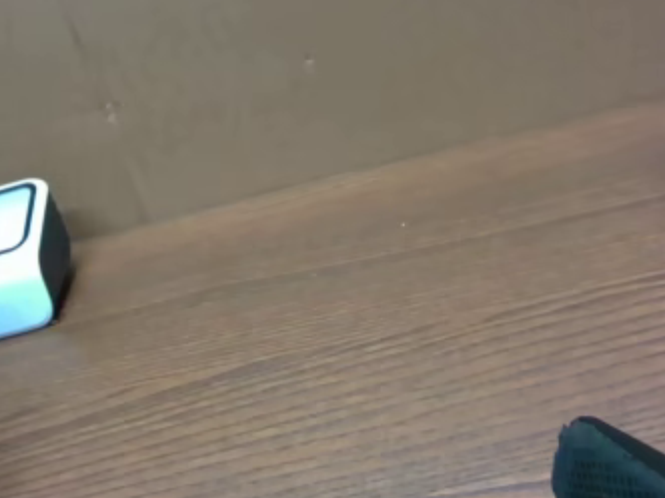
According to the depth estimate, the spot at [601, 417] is 32.7 cm from the camera.
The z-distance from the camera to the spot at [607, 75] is 62.1 cm.
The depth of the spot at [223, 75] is 58.5 cm.
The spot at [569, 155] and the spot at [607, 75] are 11.0 cm apart.
